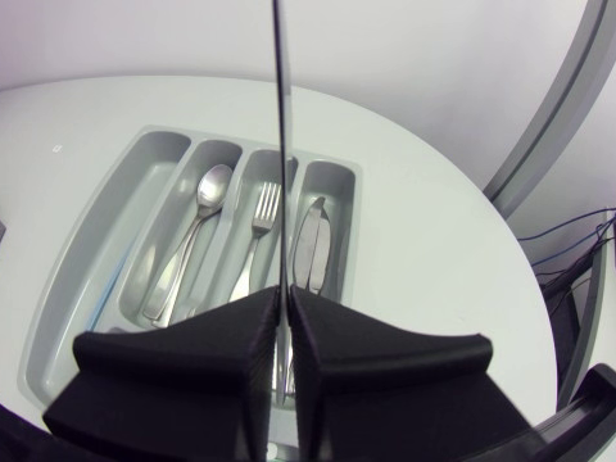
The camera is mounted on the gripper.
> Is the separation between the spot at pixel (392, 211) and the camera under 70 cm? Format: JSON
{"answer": true}
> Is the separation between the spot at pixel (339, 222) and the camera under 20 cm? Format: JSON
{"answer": false}
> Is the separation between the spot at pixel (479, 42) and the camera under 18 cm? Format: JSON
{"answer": false}
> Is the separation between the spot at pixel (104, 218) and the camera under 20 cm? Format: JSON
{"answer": false}
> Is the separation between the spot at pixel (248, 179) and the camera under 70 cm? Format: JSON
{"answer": true}
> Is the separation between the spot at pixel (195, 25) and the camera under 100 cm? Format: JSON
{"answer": true}
